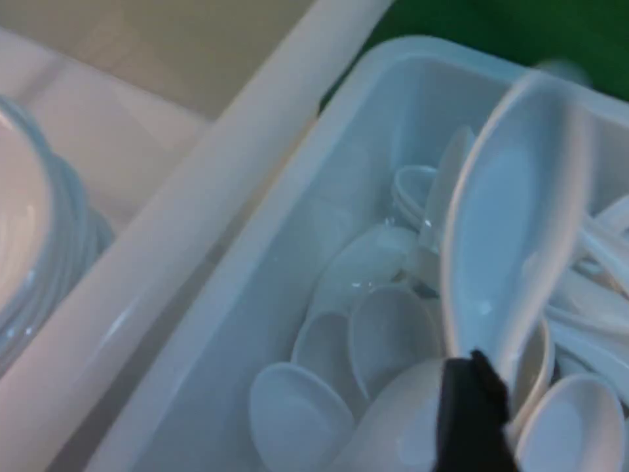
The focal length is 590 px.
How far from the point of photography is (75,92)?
1.348ft

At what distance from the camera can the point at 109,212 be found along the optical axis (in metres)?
0.362

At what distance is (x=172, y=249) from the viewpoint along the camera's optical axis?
19.2 cm

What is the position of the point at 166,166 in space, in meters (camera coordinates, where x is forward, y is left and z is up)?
(0.375, 0.091, 0.043)

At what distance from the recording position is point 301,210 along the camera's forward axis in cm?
24.5

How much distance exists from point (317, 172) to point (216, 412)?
10.4 centimetres

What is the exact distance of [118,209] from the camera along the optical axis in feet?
1.194

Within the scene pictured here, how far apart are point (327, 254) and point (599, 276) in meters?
0.124

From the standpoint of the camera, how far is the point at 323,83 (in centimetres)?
22.9

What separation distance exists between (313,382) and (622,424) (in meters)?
0.125

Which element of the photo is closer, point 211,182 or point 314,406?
point 211,182

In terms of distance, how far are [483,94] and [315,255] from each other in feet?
0.372

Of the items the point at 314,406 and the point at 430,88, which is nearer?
the point at 314,406

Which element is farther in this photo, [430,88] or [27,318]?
[430,88]

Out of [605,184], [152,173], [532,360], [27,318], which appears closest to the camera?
[27,318]

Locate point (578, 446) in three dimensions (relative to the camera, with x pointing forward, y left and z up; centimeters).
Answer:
(22.6, -10.3, -8.2)

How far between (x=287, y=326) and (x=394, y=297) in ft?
0.159

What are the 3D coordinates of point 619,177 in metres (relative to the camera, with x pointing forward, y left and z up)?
(0.277, -0.145, 0.028)

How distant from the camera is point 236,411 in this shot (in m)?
0.244

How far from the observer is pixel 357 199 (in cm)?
28.3

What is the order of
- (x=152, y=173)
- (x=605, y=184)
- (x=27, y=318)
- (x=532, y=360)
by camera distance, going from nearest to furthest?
(x=27, y=318), (x=532, y=360), (x=605, y=184), (x=152, y=173)

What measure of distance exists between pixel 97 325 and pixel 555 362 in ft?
0.571

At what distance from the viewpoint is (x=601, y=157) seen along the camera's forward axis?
0.903 feet
